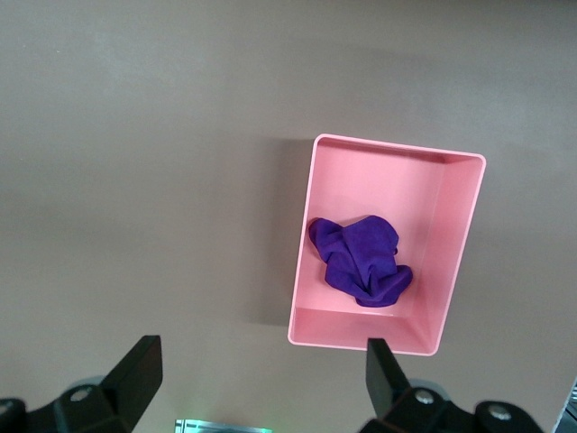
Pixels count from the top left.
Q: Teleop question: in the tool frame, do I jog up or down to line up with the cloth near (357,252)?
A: down
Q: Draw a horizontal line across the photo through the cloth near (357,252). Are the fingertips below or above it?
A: below
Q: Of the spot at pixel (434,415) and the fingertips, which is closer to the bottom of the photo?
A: the spot at pixel (434,415)
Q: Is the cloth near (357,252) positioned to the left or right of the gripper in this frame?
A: right
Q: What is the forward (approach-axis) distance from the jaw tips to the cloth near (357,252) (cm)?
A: 39.7 cm
